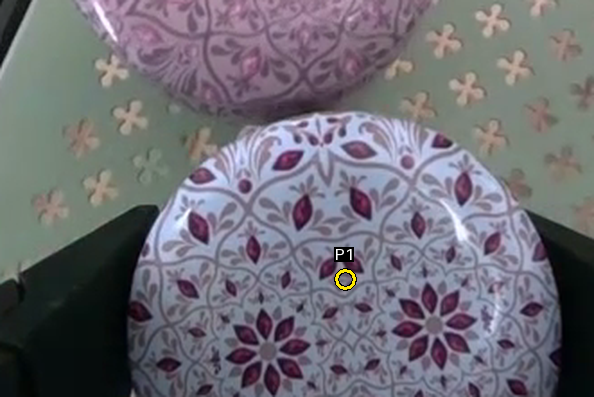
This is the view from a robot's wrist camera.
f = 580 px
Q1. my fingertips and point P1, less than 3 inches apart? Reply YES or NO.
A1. YES

